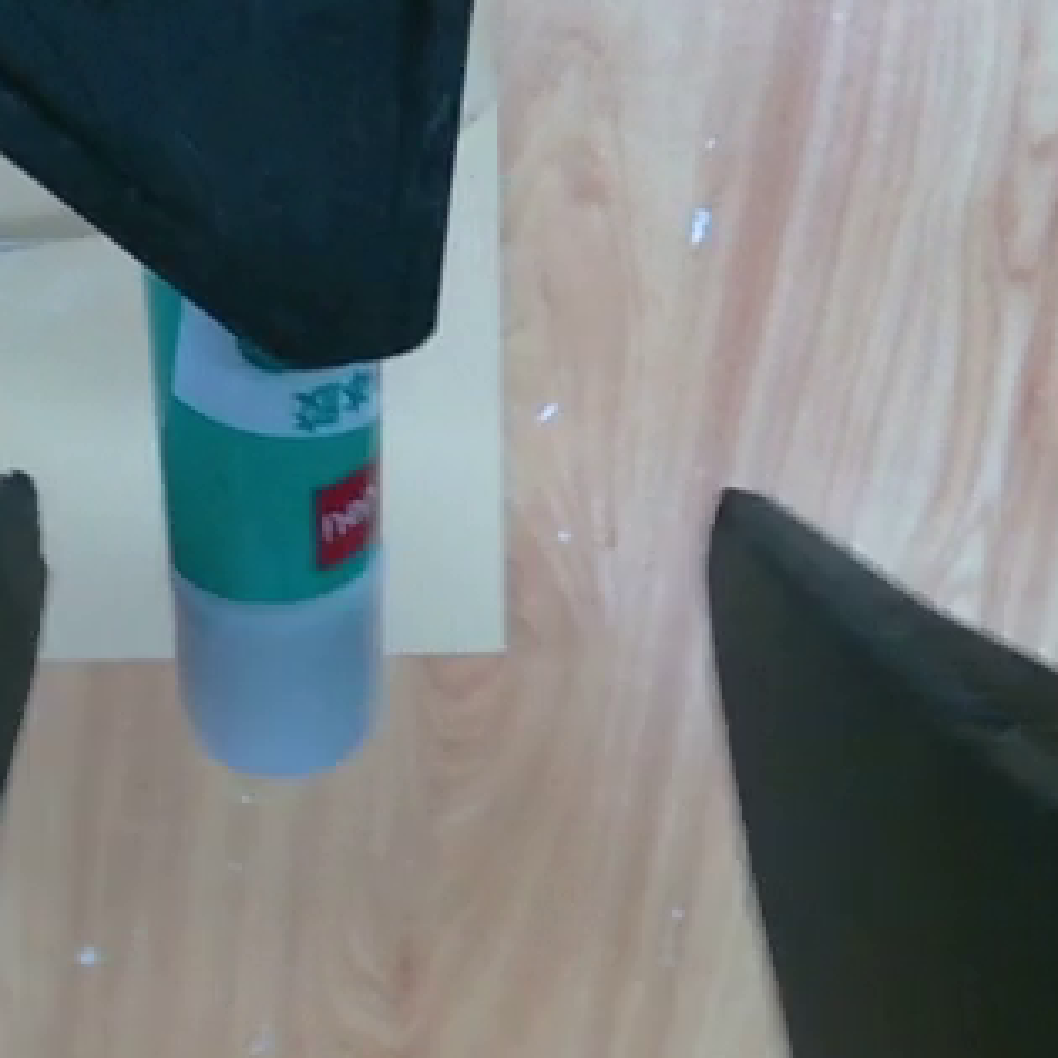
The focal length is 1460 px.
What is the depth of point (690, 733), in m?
0.292
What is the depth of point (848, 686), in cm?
11.4
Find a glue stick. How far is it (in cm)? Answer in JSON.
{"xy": [270, 434], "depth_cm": 11.4}
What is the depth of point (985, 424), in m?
0.285
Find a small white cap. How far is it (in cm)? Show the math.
Position in the image: (277, 663)
Endpoints: (183, 686), (380, 663)
Span in the image = √((380 − 183)² + (686 − 663)²) = 198 px
Actual span ≈ 1.8 cm
Depth = focal length × actual span / span in the image = 1460 × 1.8 / 198 = 13.3 cm
